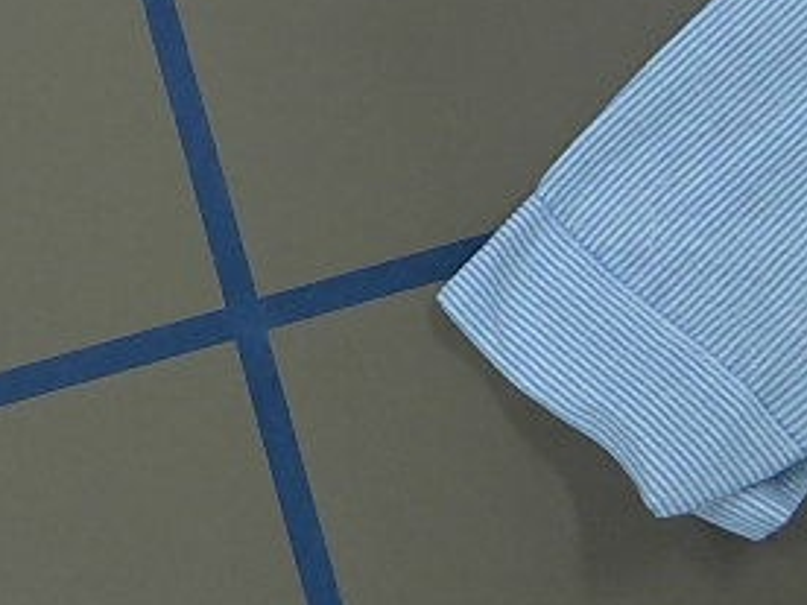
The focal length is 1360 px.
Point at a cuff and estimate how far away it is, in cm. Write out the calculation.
Position in the image: (551, 317)
Edges: (482, 249), (745, 489)
Apparent size = sqrt((745 - 482)^2 + (489 - 249)^2) = 356 px
True size ≈ 9.7 cm
Depth = focal length * true size / apparent size = 1360 * 9.7 / 356 = 37.1 cm
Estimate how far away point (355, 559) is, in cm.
39.8
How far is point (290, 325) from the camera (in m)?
0.409
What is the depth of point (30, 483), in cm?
40.5
